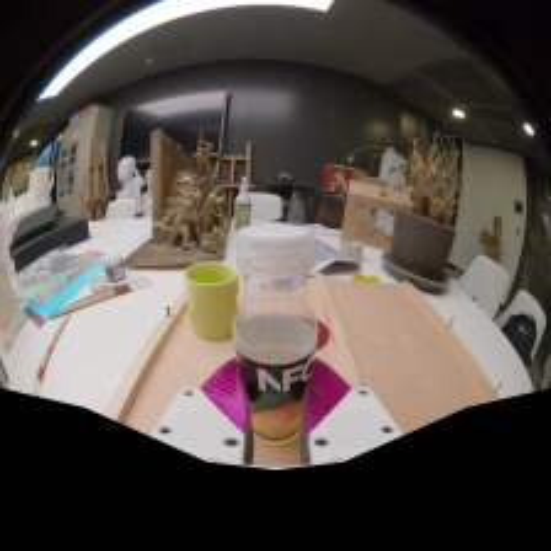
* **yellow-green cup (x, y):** (x=215, y=298)
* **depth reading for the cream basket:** not in the image
